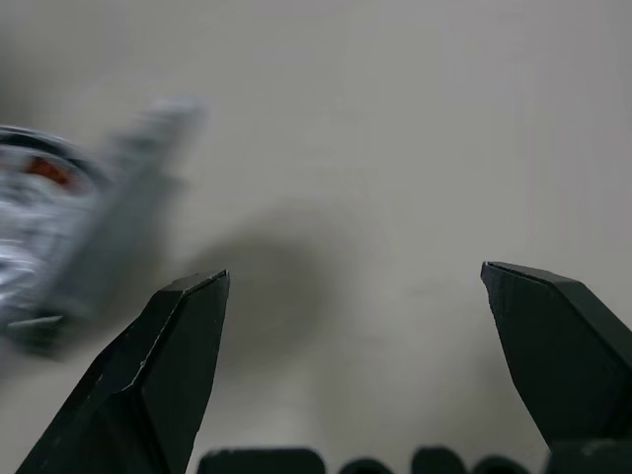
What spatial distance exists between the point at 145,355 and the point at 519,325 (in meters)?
0.076

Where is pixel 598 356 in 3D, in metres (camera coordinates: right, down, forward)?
(0.047, 0.019, 0.063)

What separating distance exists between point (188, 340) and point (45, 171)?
0.124 meters

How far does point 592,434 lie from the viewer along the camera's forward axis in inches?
2.49

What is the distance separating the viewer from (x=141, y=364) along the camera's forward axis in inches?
2.38

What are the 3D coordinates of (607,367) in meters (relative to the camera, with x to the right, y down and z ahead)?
(0.047, 0.021, 0.062)

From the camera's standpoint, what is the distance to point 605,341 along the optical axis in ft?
0.206

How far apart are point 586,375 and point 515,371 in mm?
21

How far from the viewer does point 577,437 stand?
67 mm

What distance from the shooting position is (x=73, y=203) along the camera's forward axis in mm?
153

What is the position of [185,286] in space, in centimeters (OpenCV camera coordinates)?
(-2.6, 1.0, 8.1)

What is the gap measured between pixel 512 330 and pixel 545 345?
0.012m

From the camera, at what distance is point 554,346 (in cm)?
7.4

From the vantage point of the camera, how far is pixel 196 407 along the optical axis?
0.249 feet

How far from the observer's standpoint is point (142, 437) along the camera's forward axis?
61mm

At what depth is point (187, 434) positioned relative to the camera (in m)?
0.071

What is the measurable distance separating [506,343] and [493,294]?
1.2 centimetres
